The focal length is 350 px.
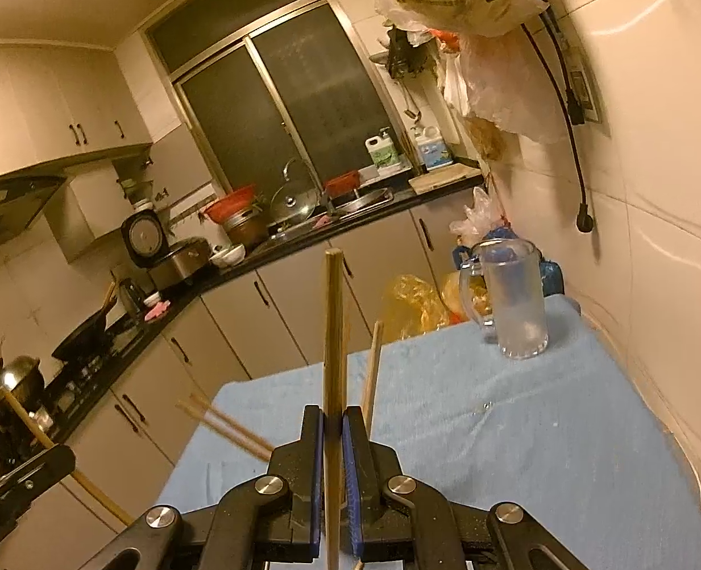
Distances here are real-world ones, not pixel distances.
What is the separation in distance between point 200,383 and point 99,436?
60.8 cm

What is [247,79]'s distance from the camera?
1.773 meters

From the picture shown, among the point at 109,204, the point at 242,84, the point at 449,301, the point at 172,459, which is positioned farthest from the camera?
the point at 242,84

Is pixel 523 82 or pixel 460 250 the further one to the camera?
pixel 460 250

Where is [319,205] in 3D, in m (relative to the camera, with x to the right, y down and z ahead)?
(-0.171, -0.459, 1.962)

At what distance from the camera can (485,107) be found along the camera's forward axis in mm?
545

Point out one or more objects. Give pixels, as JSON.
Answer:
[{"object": "clear glass mug", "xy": [515, 302]}]

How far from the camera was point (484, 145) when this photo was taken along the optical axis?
92.2 centimetres

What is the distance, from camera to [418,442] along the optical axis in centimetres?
38.9

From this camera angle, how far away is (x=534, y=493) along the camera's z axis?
0.263m

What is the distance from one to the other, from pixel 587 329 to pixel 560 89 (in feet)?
1.290

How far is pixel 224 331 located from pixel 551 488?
66.55 inches

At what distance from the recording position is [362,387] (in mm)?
533

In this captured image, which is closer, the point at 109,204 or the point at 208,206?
the point at 109,204

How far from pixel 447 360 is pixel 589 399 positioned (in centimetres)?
23.0

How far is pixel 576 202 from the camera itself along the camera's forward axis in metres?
0.590

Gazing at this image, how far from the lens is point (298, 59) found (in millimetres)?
1728

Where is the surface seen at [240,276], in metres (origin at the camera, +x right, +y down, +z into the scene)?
(-0.512, -0.047, 1.585)
